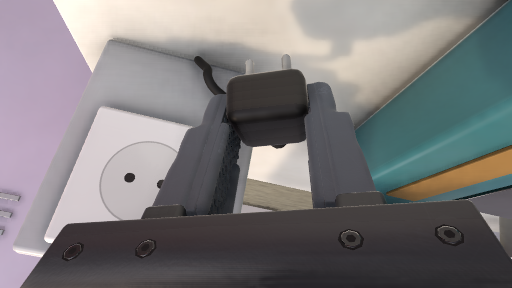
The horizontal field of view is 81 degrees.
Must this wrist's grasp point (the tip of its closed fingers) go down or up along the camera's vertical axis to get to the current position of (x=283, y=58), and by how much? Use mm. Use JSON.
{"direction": "up", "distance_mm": 28}

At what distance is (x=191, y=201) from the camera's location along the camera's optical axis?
0.09 metres

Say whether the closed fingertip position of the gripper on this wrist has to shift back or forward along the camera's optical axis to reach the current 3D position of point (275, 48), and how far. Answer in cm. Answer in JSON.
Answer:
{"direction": "forward", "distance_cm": 5.0}

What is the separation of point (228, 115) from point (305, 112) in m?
0.03

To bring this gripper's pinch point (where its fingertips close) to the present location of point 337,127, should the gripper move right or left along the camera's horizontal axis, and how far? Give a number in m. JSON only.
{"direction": "right", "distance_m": 0.021}

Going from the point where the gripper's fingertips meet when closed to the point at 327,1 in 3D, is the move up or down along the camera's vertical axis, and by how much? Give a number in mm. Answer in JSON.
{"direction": "up", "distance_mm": 61}

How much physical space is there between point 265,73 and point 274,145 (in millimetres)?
51

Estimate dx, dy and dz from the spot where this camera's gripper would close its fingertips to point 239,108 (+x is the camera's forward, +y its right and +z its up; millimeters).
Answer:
(-25, -15, -1)

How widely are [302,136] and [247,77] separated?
0.130ft

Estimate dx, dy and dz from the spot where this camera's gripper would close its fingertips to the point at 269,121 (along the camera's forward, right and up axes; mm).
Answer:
(-24, -2, -6)

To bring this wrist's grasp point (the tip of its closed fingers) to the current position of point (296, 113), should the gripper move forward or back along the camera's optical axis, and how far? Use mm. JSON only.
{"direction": "back", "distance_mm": 28}

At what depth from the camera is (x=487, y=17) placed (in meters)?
0.16

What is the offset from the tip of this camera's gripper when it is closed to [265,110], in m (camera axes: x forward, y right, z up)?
(-0.027, -0.004, -0.002)

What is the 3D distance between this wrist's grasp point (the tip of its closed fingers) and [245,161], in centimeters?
6.0

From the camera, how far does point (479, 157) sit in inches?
6.54

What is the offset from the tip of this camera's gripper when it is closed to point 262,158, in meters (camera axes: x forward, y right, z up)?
(0.243, 0.001, -0.034)

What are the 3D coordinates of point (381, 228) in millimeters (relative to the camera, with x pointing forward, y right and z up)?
(60, 25, -17)

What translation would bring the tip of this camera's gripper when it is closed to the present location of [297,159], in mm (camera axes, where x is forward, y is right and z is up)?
(226, 44, -35)

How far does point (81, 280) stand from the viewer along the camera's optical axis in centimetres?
6.2

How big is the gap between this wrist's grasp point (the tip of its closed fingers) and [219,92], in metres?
0.06
